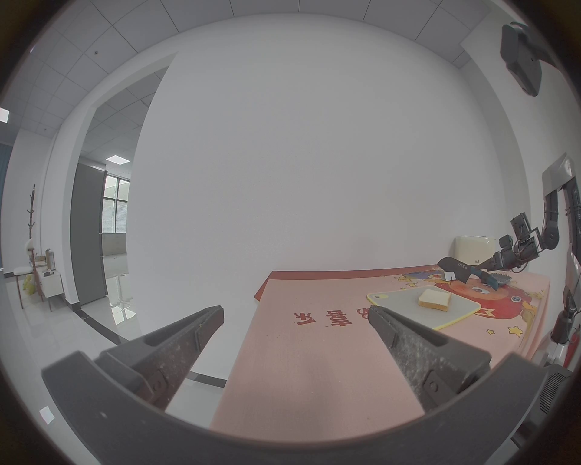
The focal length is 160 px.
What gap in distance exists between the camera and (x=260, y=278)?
644 millimetres

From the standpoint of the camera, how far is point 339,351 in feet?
0.602

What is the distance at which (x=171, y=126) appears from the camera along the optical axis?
61.2 cm

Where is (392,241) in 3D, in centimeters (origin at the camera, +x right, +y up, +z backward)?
(47.1, -4.4, -65.4)

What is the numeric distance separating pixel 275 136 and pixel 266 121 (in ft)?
0.297

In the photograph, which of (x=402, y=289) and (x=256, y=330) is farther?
(x=402, y=289)

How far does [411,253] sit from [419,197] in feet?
0.938

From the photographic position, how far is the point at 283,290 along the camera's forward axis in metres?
0.410

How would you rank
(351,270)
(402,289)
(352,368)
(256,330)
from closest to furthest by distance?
(352,368) → (256,330) → (402,289) → (351,270)

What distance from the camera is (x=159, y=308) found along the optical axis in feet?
2.101

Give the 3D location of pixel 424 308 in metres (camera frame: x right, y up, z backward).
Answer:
(0.291, -0.169, -0.258)

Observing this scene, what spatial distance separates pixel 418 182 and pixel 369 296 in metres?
0.681

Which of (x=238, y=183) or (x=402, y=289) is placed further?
(x=238, y=183)

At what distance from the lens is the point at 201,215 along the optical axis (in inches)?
24.90

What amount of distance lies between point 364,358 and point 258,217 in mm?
577

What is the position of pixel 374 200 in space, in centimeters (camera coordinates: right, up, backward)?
(37.4, 13.8, -64.7)

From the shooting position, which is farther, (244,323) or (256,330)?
(244,323)

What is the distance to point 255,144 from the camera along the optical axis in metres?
0.630

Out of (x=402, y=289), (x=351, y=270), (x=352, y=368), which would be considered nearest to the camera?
(x=352, y=368)

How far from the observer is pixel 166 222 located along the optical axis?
629mm

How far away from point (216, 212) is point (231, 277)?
0.951ft

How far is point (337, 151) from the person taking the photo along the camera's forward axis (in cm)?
63.9

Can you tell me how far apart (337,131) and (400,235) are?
571mm
